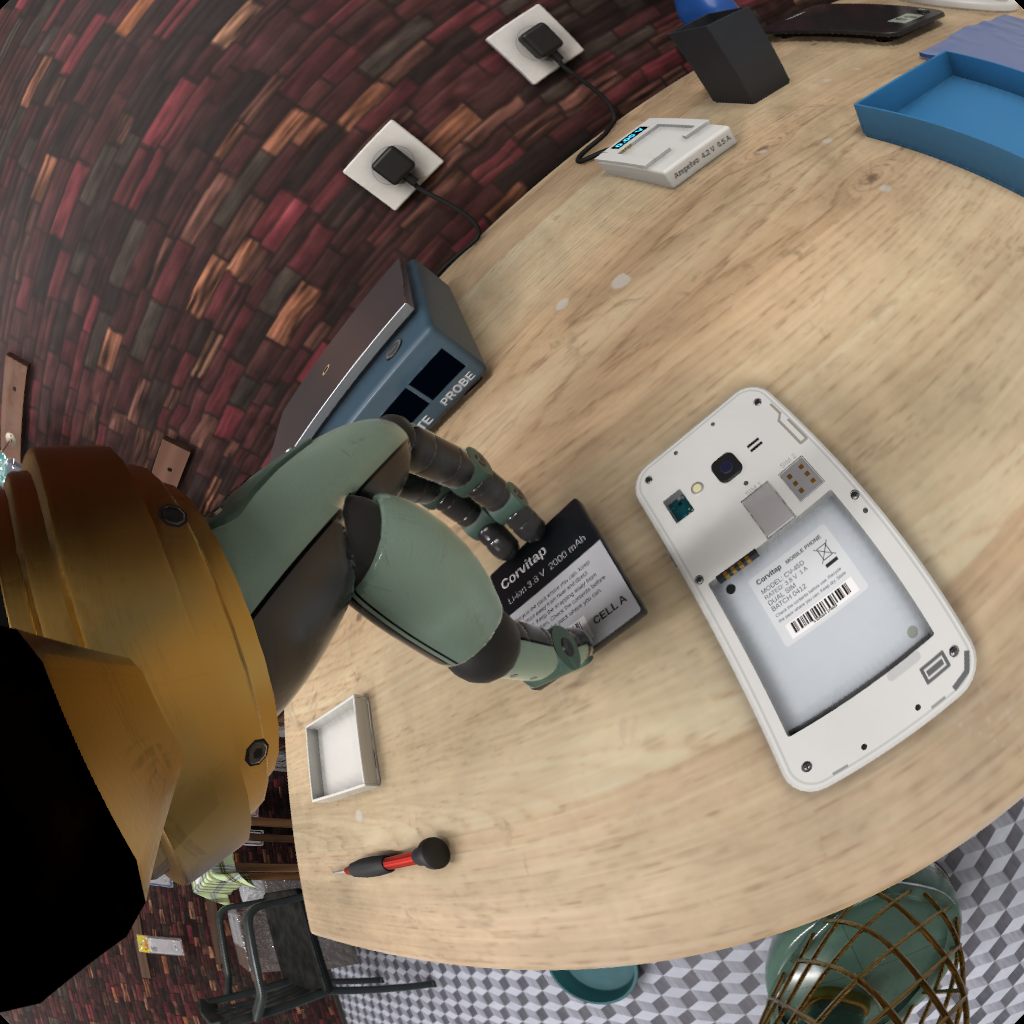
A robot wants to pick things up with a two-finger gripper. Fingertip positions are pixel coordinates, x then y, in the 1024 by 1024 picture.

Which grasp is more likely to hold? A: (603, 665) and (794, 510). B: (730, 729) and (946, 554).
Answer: B

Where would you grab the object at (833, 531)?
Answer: [[686, 640], [891, 483]]

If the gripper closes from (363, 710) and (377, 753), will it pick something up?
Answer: No

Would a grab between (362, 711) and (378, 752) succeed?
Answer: No

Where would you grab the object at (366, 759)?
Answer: [[337, 699], [350, 812]]

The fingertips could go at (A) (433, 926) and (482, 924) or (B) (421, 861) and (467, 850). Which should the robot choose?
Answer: B

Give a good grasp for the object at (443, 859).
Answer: [[432, 823], [451, 879]]

